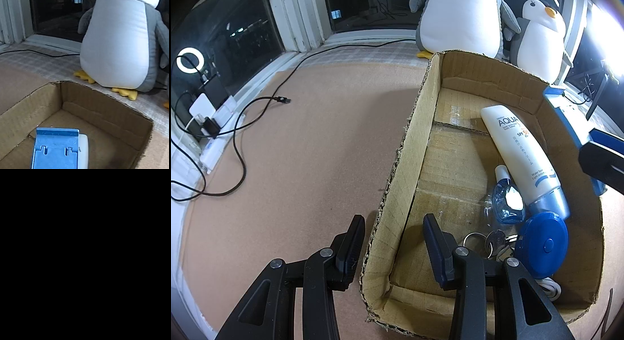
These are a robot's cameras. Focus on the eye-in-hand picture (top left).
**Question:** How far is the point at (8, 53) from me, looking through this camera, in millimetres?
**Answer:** 544 mm

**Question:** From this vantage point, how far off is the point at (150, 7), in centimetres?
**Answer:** 29.1 cm

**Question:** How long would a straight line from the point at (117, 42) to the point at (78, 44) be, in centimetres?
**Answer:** 23.6 cm

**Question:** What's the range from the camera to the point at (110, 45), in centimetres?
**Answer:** 32.5 cm

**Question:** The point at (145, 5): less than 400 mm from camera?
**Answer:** yes

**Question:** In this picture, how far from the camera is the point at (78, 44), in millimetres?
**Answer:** 536 mm

